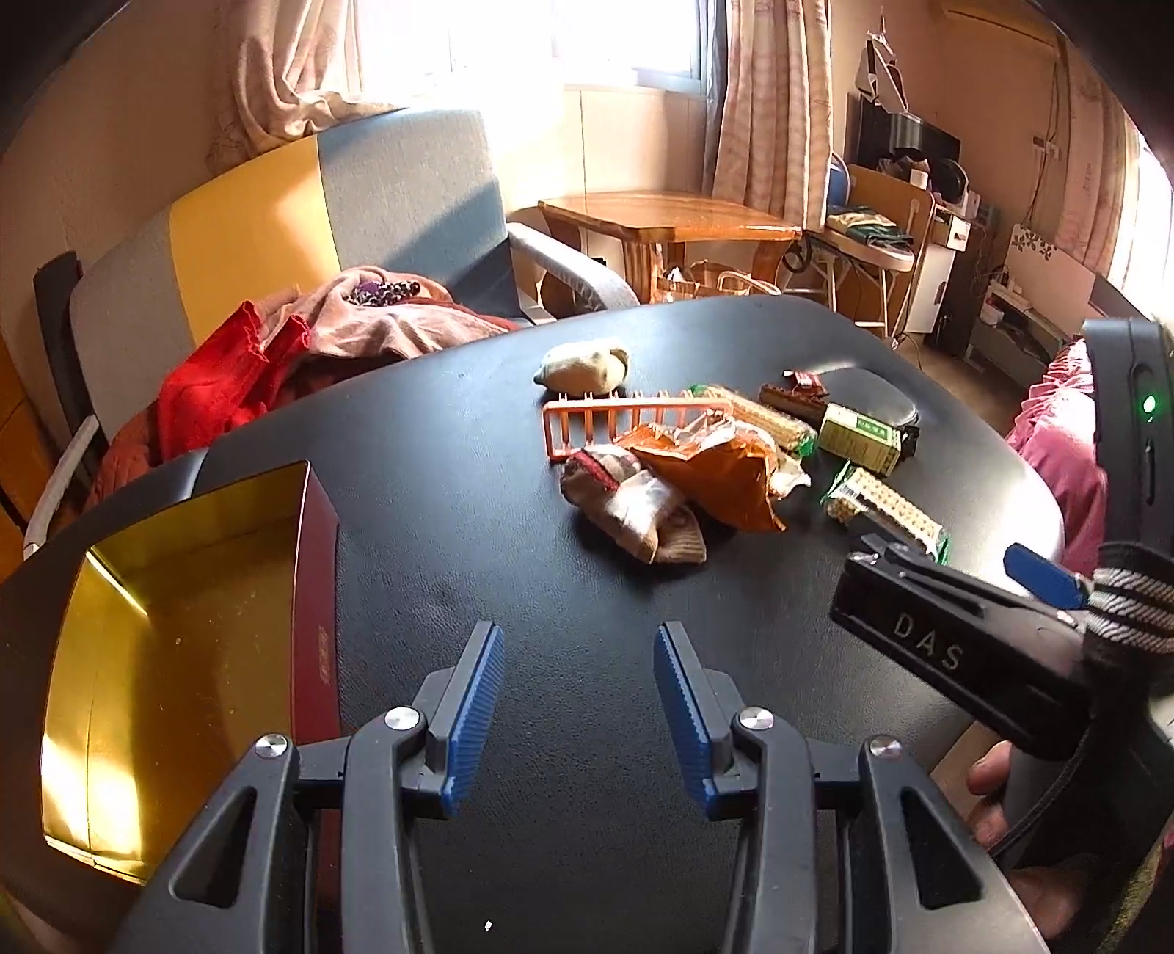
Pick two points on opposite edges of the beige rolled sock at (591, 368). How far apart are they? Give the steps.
Real span ≈ 8.3 cm
Endpoints: (536, 371), (629, 366)
Span in the image = √((629 - 536)² + (371 - 366)²) = 93 px
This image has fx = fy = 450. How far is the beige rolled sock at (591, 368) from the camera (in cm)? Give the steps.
Depth = focal length × real span / span in the image = 450 × 8.3 / 93 = 40.2 cm
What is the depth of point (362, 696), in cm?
21.9
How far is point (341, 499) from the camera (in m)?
0.324
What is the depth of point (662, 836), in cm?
16.9
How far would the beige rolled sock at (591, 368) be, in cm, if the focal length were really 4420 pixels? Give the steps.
Depth = focal length × real span / span in the image = 4420 × 8.3 / 93 = 394.5 cm
